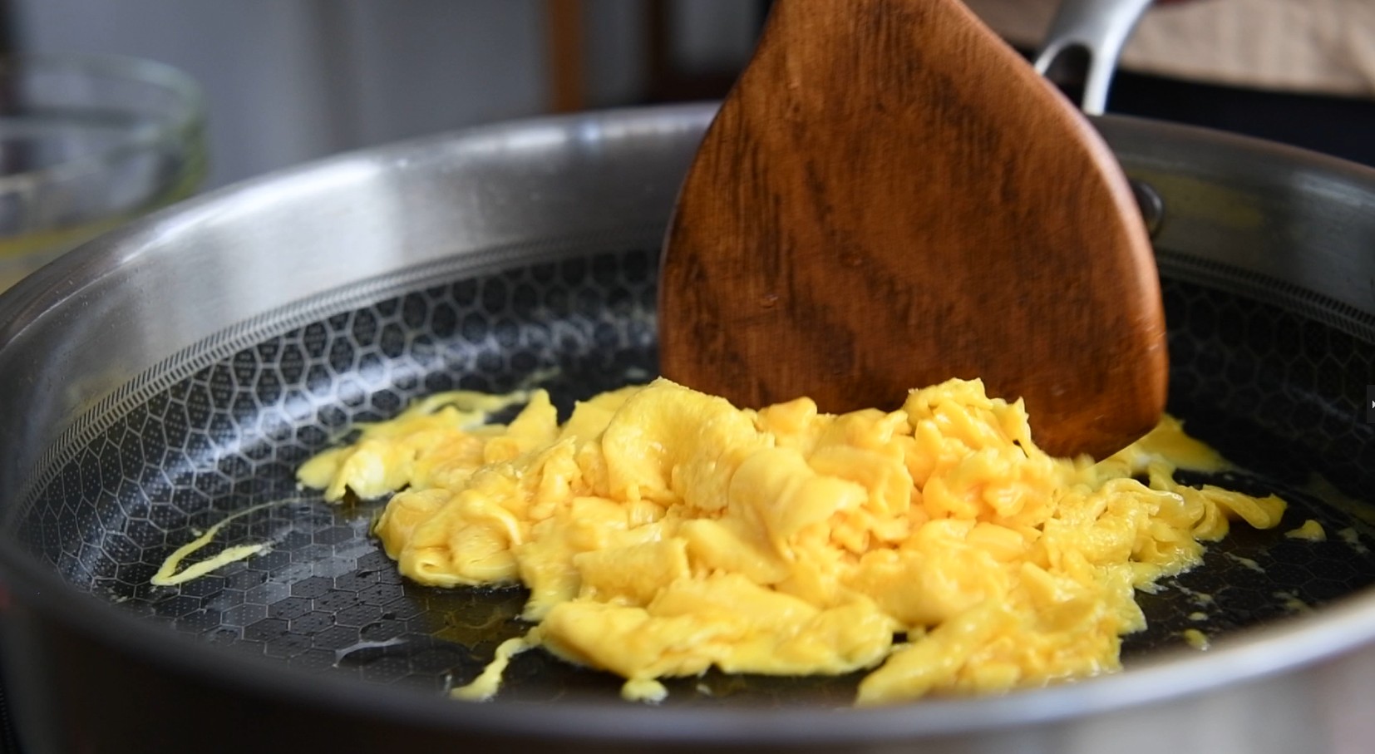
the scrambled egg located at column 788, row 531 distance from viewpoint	14.8 inches
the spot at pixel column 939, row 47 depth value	16.1 inches
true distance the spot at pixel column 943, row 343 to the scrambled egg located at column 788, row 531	2.6 inches
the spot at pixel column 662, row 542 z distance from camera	15.2 inches
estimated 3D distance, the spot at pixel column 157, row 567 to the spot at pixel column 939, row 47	7.2 inches
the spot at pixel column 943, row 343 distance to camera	16.6 inches
